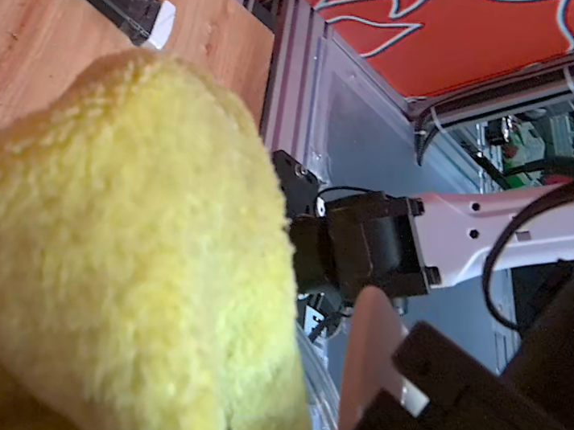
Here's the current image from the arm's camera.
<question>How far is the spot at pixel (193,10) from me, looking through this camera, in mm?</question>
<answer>About 513 mm.</answer>
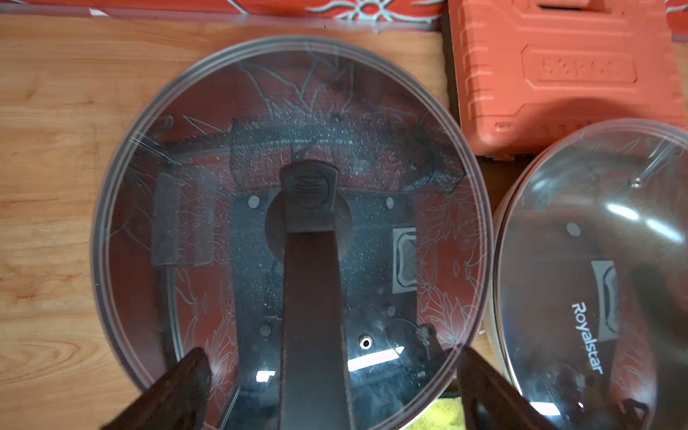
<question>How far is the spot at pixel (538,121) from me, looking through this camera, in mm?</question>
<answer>About 293 mm.</answer>
